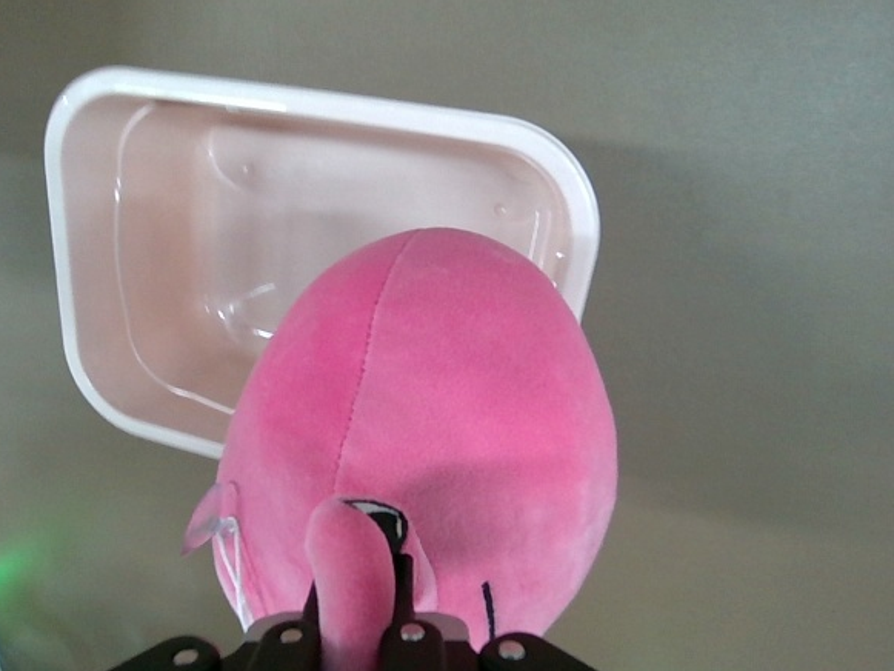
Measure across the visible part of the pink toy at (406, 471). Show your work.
True size: about 14.0 cm
Opposite edges: (232, 603), (584, 339)
Size in pixels = sqrt((584 - 232)^2 + (603 - 339)^2) = 440 px
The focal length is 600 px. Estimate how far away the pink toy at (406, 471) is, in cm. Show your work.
Depth = focal length * true size / size in pixels = 600 * 14.0 / 440 = 19.1 cm
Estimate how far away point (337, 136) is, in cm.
44.4
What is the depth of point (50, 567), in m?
0.724
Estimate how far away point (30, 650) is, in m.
0.801
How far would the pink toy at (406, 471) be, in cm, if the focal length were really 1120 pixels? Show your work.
Depth = focal length * true size / size in pixels = 1120 * 14.0 / 440 = 35.6 cm
